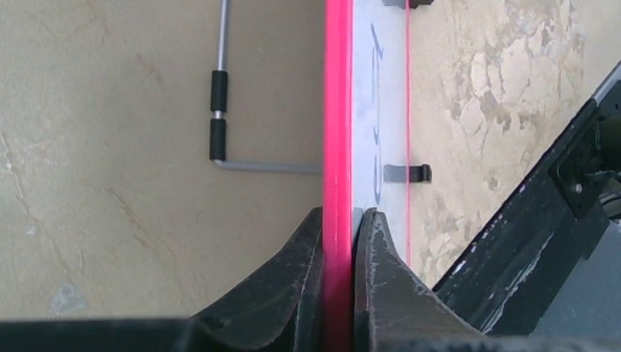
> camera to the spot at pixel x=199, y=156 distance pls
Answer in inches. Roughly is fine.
The spot at pixel x=199, y=156 sits about 13 in away.
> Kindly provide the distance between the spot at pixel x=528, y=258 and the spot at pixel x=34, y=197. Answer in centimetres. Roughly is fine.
~42 cm
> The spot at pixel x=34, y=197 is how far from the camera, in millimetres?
Looks like 295 mm.
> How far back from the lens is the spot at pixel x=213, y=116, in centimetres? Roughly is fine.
34 cm.
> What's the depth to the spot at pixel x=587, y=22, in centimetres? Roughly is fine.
Approximately 57 cm.
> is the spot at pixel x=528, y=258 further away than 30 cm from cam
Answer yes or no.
Yes.
